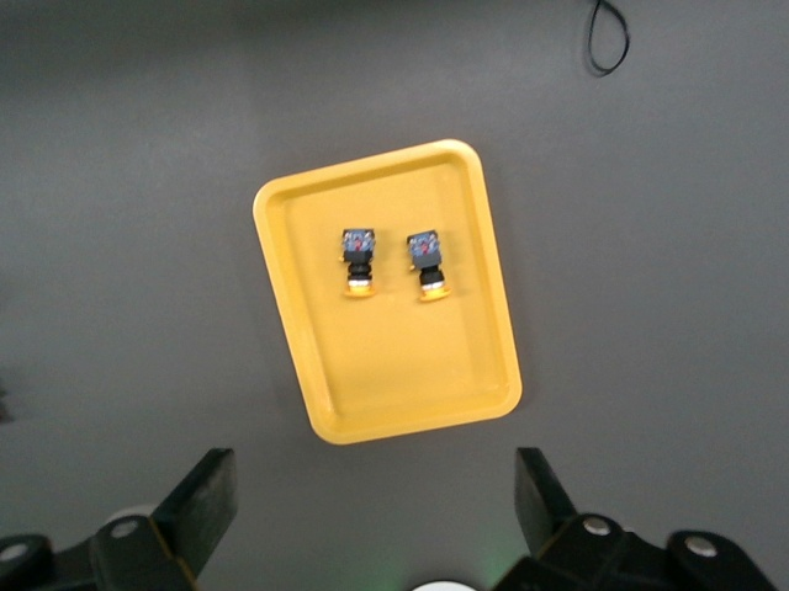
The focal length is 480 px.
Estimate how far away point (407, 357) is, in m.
0.60
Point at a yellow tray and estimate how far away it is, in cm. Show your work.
Pixel: (390, 363)
Opposite edges: (361, 159), (413, 431)
Size in pixels = sqrt((413 - 361)**2 + (431 - 159)**2) = 277 px
Real size ~ 33.5 cm
Distance from the camera = focal length * real size / size in pixels = 480 * 33.5 / 277 = 58.1 cm
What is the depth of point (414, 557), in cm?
66.6
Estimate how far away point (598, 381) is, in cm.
59.4
